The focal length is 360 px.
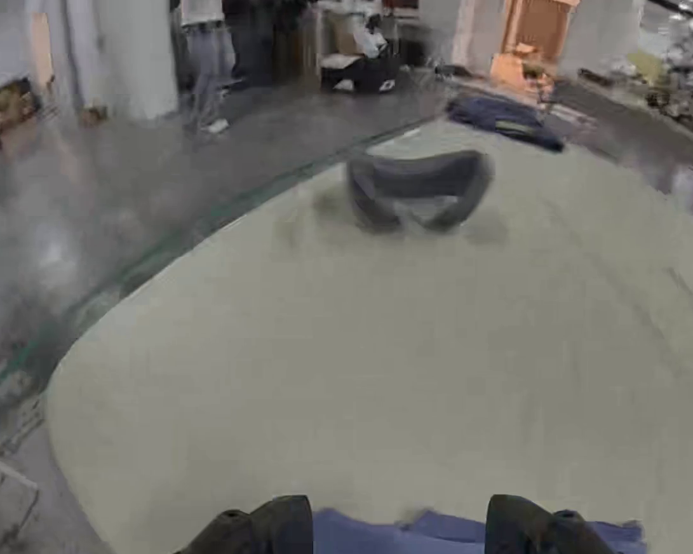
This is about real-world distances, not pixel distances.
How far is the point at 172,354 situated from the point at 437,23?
244.16 inches

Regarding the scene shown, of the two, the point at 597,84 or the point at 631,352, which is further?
the point at 597,84

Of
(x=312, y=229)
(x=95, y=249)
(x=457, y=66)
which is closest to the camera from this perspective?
(x=312, y=229)

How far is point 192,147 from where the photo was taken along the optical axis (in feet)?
7.676

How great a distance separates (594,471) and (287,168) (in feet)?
6.619

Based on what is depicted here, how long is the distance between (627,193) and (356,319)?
2.320 ft

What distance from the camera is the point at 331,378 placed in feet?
0.934

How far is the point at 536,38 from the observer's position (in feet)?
15.697

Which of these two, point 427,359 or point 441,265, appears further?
point 441,265

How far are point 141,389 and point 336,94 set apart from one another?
3.675m

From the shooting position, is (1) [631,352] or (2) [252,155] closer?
(1) [631,352]

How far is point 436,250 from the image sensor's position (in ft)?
1.327

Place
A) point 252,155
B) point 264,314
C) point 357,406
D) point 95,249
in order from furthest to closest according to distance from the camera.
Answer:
point 252,155 → point 95,249 → point 264,314 → point 357,406

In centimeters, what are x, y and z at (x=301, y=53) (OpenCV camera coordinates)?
(-62.2, -277.4, 399.6)

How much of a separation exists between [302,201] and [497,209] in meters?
0.271

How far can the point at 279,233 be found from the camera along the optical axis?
0.422 meters

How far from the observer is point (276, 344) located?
1.018 ft

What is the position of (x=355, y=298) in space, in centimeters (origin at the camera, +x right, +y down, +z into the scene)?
(0.8, 2.1, 34.9)

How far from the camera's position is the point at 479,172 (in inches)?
16.10

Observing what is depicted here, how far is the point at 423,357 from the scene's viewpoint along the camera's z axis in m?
0.299

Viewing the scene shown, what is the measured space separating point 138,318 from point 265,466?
0.685 ft

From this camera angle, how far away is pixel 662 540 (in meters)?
0.158

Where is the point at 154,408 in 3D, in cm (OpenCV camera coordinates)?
(-16.2, 10.1, 26.2)
